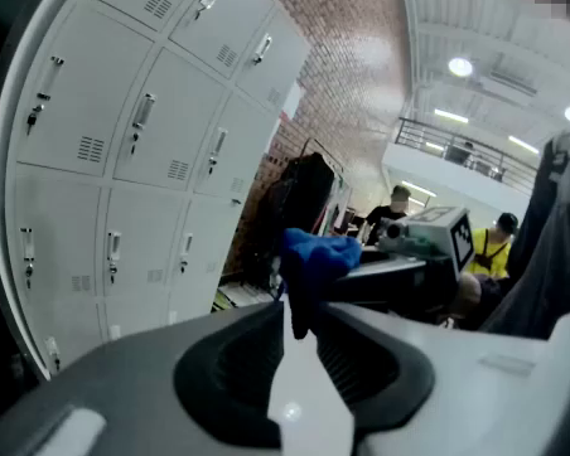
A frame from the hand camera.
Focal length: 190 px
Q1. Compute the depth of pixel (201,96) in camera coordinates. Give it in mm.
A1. 503

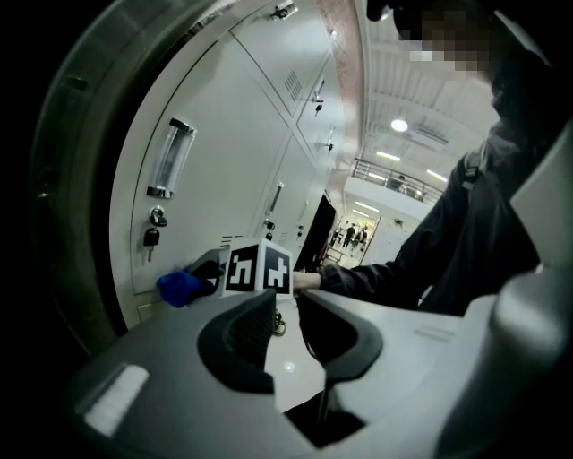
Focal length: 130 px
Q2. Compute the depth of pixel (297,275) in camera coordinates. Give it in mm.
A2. 215

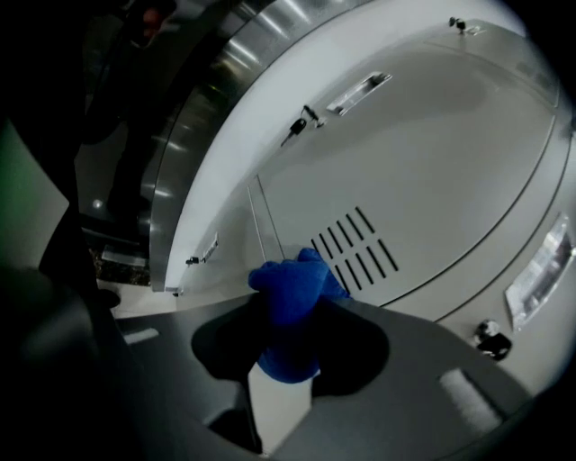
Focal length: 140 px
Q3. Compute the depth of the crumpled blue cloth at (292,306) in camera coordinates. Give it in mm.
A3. 73

